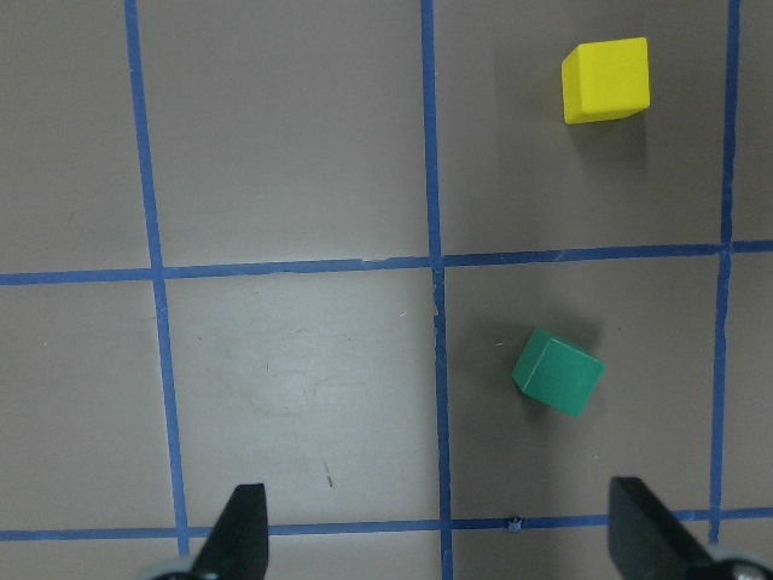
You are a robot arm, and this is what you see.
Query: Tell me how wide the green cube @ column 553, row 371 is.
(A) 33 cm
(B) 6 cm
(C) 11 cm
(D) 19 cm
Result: (B)
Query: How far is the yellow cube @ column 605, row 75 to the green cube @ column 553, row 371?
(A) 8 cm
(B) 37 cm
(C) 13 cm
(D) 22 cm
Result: (D)
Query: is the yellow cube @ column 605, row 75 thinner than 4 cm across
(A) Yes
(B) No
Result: (B)
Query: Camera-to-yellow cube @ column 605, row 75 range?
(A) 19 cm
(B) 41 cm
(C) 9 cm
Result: (B)
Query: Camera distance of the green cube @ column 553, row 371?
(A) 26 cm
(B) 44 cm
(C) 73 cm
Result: (B)
